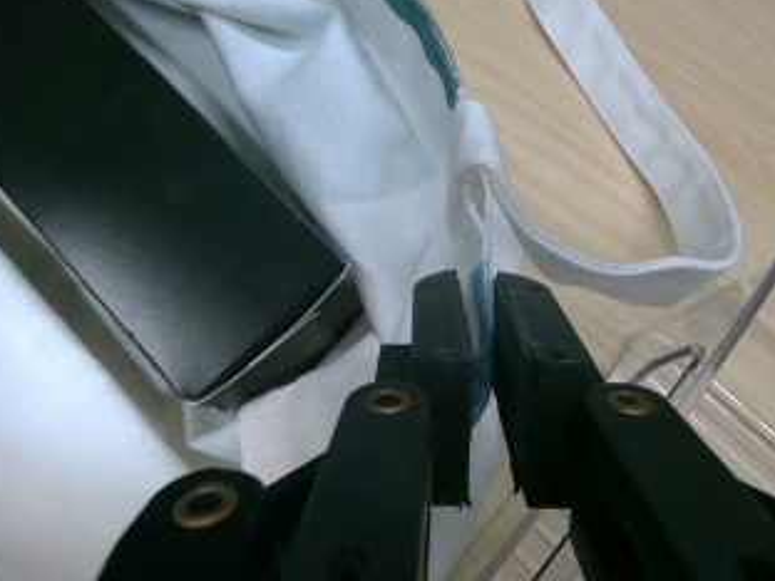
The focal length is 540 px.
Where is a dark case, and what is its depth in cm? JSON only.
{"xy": [212, 274], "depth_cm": 13.1}
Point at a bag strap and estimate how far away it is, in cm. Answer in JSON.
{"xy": [699, 184], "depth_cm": 21.6}
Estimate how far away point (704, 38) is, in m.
0.258
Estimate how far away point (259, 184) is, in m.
0.139
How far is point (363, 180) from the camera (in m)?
0.155
